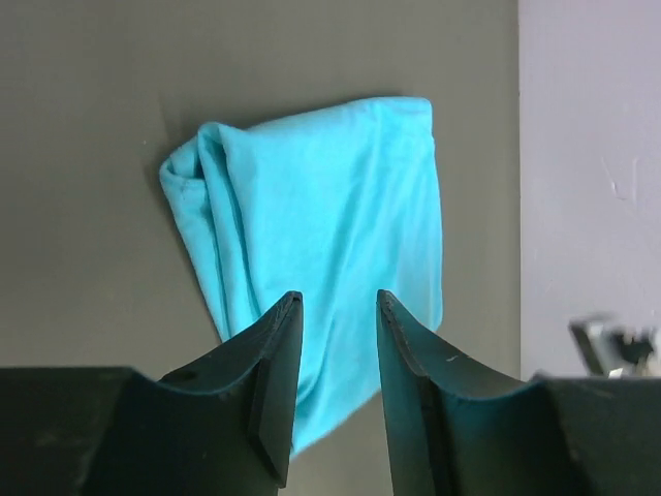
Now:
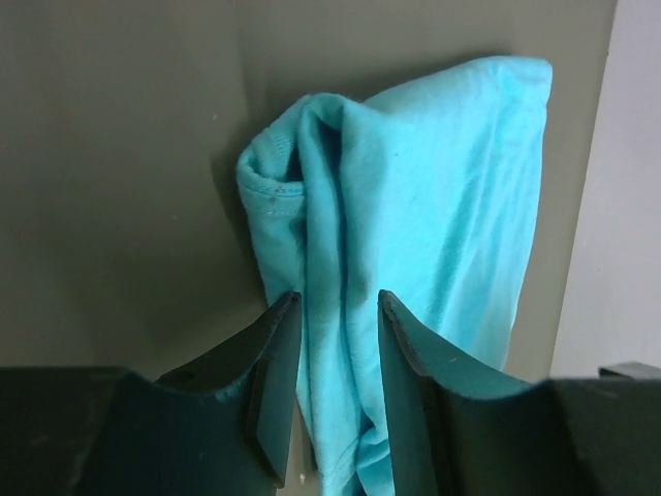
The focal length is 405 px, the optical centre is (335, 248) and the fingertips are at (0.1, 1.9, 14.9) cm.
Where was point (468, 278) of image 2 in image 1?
[370, 260]
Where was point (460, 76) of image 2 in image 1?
[334, 111]
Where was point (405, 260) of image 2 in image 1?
[299, 238]
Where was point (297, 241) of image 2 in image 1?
[207, 221]
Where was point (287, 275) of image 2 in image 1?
[203, 246]
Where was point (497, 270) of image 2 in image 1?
[401, 258]
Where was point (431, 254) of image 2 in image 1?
[323, 237]
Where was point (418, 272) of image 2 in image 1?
[315, 249]
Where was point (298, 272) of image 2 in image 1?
[212, 243]
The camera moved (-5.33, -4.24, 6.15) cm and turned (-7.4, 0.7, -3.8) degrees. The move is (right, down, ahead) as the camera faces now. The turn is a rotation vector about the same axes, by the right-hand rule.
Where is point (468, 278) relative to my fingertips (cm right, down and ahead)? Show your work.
In image 1: (370, 260)
Lens distortion: small
Corrected for the turn = (370, 260) rotated by (7.4, -0.7, 3.8) degrees = (366, 210)
Disparity in x = 366 - 468 = -102 px
Pixels from centre = 366 - 335 = 31 px
Depth = (focal length × move right - pixels from centre × move ahead) / disparity = (405 × (-5.33) - 31 × 6.15) / (-102) = (-2158.65 - 190.65) / (-102) = -2349.3 / (-102) = 23.0 cm
Right of the camera = (x - centre x) × depth / focal length = (468 - 335) × 23.0 / 405 = 7.6 cm
Down from the camera = (y - centre y) × depth / focal length = (278 - 248) × 23.0 / 405 = 1.7 cm
From the fingertips = (right, down, depth) - fingertips = (7.6, 1.7, 23.0) - (0.1, 1.9, 14.9) = (7.5, -0.2, 8.1) cm
Is that point where the fingertips would close? no
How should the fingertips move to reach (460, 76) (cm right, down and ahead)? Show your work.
In image 1: (334, 111)
Lens distortion: small
Corrected for the turn = (334, 111) rotated by (7.4, -0.7, 3.8) degrees = (340, 50)
Disparity in x = 340 - 460 = -120 px
Pixels from centre = 340 - 335 = 5 px
Depth = (focal length × move right - pixels from centre × move ahead) / disparity = (405 × (-5.33) - 5 × 6.15) / (-120) = (-2158.65 - 30.75) / (-120) = -2189.4 / (-120) = 18.2 cm
Right of the camera = (x - centre x) × depth / focal length = (460 - 335) × 18.2 / 405 = 5.6 cm
Down from the camera = (y - centre y) × depth / focal length = (76 - 248) × 18.2 / 405 = -7.7 cm
From the fingertips = (right, down, depth) - fingertips = (5.6, -7.7, 18.2) - (0.1, 1.9, 14.9) = (5.5, -9.6, 3.3) cm
Is that point where the fingertips would close? no
